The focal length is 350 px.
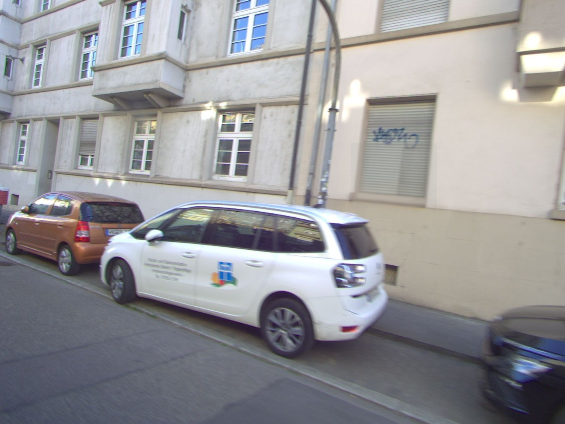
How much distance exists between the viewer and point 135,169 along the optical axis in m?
12.0

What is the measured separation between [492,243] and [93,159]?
13.2 meters

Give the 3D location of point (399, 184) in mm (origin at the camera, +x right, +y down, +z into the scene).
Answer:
(2608, -590, 7673)

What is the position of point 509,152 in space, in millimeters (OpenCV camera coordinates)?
(3950, -988, 5973)

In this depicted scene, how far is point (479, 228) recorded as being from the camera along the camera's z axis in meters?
6.10

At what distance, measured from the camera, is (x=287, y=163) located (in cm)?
838

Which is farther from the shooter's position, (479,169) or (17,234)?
(17,234)

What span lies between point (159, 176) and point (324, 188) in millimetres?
5925

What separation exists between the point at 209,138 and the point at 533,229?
7773mm

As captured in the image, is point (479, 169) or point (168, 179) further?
point (168, 179)

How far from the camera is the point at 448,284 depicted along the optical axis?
20.6ft

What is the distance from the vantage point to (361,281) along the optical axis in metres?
3.80

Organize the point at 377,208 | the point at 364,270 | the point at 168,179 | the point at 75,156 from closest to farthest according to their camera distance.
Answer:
the point at 364,270 → the point at 377,208 → the point at 168,179 → the point at 75,156

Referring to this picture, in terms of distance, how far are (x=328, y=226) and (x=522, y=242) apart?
395 cm

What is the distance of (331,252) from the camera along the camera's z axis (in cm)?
385

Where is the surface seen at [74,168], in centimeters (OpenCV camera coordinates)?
(-795, -159, 1362)

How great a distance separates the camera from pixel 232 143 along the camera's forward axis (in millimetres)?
11791

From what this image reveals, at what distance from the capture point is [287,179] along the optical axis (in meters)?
8.38

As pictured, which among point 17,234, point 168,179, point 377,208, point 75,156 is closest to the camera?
point 377,208

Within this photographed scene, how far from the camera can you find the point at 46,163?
15.1m

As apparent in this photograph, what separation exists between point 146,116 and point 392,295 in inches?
369

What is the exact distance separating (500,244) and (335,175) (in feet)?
11.3

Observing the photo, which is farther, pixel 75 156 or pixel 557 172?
pixel 75 156
